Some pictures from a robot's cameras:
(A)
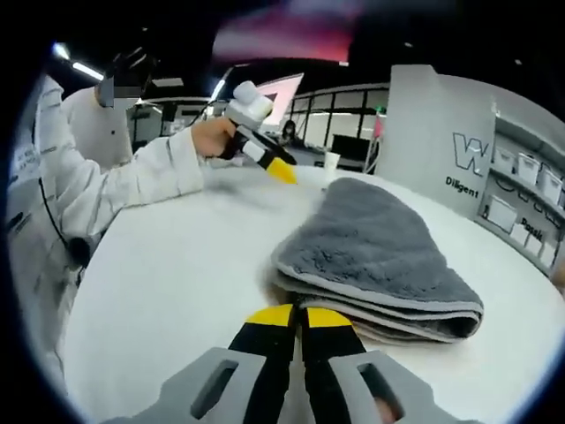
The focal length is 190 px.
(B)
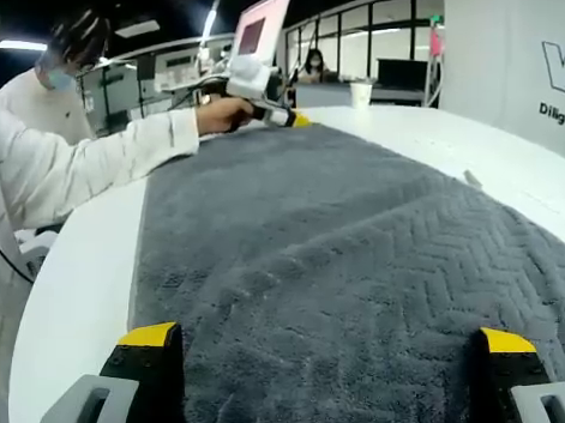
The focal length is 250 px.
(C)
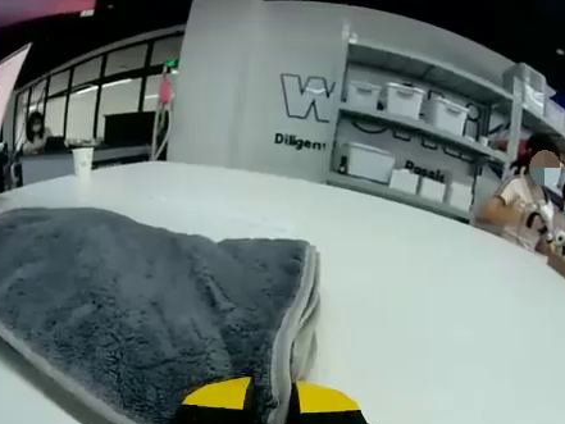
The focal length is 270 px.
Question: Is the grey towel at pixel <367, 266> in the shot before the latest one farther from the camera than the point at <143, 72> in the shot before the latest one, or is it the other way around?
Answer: Looking at the grey towel at pixel <367, 266> in the shot before the latest one and the point at <143, 72> in the shot before the latest one, the one further back is the point at <143, 72> in the shot before the latest one.

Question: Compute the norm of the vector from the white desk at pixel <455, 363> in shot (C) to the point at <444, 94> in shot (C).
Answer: Measured point to point, the white desk at pixel <455, 363> in shot (C) and the point at <444, 94> in shot (C) are 2.87 m apart.

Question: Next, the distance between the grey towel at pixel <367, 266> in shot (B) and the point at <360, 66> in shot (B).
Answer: Straight-line distance, the grey towel at pixel <367, 266> in shot (B) to the point at <360, 66> in shot (B): 5.09 m.

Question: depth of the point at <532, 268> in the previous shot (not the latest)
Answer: The depth at the point at <532, 268> in the previous shot (not the latest) is 0.12 m.

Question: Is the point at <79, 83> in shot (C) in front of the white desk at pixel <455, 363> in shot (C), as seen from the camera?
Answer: No.

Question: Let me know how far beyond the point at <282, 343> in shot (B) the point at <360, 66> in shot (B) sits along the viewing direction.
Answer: How much farther the point at <360, 66> in shot (B) is than the point at <282, 343> in shot (B) from the camera: 4.04 m.

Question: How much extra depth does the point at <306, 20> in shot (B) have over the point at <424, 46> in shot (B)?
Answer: Along the optical axis, the point at <306, 20> in shot (B) is offset behind the point at <424, 46> in shot (B) by 2.41 m.

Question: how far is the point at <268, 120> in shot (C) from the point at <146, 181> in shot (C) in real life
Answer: The vector from the point at <146, 181> in shot (C) to the point at <268, 120> in shot (C) has a length of 2.20 m.

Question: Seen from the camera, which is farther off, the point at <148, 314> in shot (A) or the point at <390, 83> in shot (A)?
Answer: Between the point at <390, 83> in shot (A) and the point at <148, 314> in shot (A), the one that lies farther from the camera is the point at <390, 83> in shot (A).

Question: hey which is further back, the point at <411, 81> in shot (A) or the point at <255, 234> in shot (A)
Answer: For the point at <411, 81> in shot (A) versus the point at <255, 234> in shot (A), the deeper object is the point at <411, 81> in shot (A).

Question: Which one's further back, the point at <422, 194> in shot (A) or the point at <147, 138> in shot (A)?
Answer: Checking the point at <422, 194> in shot (A) against the point at <147, 138> in shot (A), the farther from the camera turns out to be the point at <147, 138> in shot (A).

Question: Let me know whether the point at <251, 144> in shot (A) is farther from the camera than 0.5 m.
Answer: No.

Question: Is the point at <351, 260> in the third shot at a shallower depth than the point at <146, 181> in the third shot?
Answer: Yes.

